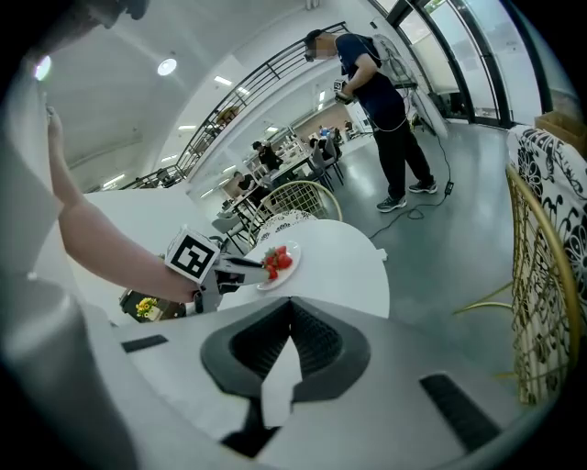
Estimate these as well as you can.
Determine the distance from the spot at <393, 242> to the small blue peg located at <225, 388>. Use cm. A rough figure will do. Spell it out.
no small blue peg visible

